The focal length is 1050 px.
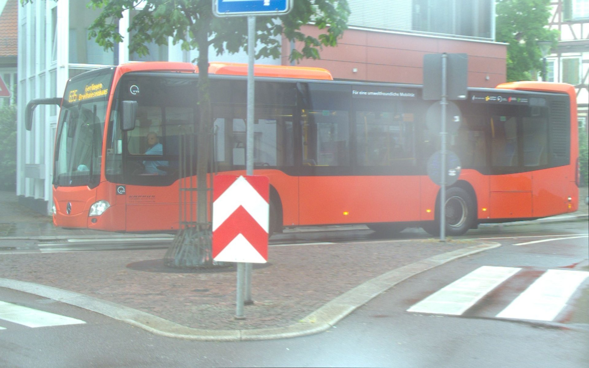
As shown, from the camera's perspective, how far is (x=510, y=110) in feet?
67.3

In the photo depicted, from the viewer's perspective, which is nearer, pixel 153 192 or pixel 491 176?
pixel 153 192

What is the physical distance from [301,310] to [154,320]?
4.17 ft

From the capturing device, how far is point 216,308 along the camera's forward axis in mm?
9221

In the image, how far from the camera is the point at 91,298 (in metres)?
10.7

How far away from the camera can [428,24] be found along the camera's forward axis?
87.4ft

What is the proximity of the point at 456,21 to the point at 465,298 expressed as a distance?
17.1 m

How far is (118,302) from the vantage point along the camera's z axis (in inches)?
408

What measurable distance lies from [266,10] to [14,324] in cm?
366

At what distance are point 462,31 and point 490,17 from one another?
3.81 feet

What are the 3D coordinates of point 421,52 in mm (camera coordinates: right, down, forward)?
(3219, -3168, 26192)

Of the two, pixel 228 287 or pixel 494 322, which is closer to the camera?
pixel 494 322

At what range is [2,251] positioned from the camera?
1645cm

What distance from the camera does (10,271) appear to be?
13.3m

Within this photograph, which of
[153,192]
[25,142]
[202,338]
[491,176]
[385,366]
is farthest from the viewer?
[25,142]

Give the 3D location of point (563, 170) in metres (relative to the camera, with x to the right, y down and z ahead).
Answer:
(5.47, -0.20, 21.24)

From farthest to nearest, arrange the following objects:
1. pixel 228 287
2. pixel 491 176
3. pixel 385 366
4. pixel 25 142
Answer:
pixel 25 142 → pixel 491 176 → pixel 228 287 → pixel 385 366

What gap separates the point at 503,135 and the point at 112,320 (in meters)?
12.4

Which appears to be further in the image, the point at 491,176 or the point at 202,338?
the point at 491,176

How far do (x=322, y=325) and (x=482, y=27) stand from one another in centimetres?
2005

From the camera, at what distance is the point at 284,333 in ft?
29.4

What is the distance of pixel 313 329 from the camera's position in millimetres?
8948

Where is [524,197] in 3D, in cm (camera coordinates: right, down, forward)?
(456, 34, 2066)
